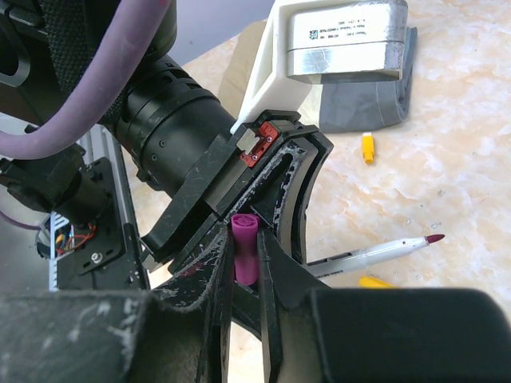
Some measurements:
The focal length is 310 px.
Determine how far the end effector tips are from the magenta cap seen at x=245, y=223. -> roughly 0.6 inches
